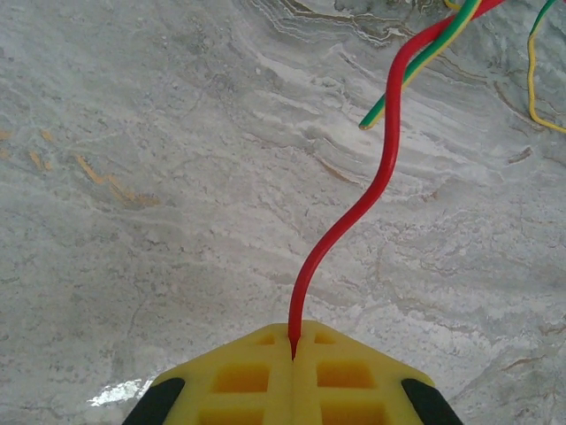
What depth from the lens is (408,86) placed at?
18.8 centimetres

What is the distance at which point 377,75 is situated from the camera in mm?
180

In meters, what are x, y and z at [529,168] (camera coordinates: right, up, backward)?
(0.157, 0.029, -0.223)

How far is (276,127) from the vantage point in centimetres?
15.8

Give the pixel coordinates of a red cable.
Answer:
[382, 181]

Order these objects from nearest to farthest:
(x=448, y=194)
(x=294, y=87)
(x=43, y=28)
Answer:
(x=43, y=28)
(x=294, y=87)
(x=448, y=194)

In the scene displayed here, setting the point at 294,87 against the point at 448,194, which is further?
the point at 448,194

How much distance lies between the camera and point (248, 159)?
0.502ft

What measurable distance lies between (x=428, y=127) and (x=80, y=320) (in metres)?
0.189

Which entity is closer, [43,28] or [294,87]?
[43,28]

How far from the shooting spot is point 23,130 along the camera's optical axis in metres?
0.122

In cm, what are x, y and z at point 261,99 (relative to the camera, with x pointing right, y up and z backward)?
(-1.2, 5.1, -15.6)

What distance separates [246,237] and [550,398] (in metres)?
0.233

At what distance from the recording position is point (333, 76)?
170mm

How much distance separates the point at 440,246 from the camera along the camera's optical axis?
0.193 meters

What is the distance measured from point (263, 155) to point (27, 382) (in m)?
0.123

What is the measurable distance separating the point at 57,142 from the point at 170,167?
0.040m

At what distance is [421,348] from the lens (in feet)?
0.612
